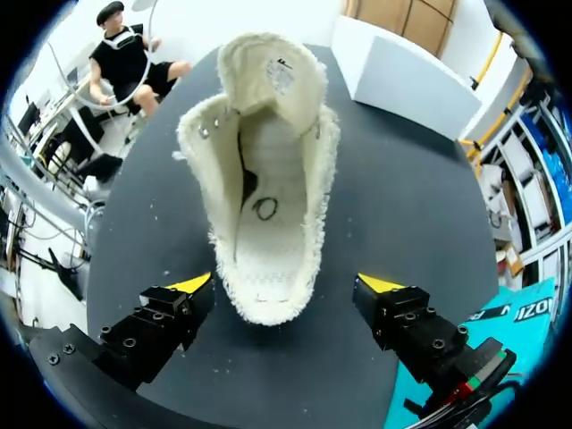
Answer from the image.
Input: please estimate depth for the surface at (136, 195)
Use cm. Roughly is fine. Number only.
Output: 18
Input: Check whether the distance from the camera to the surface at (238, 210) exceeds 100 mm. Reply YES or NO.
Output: YES
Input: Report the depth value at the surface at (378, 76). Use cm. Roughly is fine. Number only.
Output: 23
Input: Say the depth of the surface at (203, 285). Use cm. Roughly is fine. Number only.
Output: 9
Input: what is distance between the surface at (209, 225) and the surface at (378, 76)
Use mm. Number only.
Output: 338
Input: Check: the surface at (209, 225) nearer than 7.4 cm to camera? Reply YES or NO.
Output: NO
